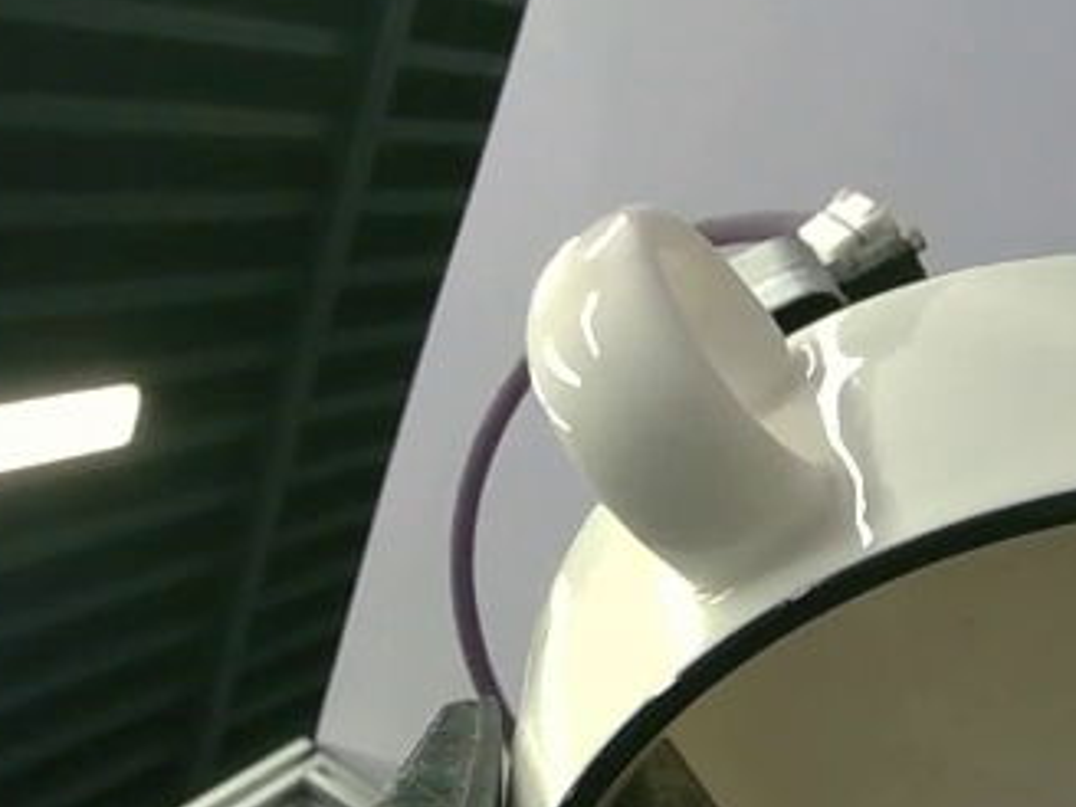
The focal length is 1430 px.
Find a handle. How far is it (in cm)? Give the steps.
Position in the image: (664, 372)
Opposite edges: (573, 242), (781, 553)
Size in pixels = √((781 − 573)² + (553 − 242)²) = 374 px
Real size ≈ 2.9 cm
Depth = focal length × real size ÷ size in pixels = 1430 × 2.9 ÷ 374 = 11.1 cm
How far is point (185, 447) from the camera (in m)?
2.192
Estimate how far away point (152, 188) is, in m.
1.969
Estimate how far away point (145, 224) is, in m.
1.995
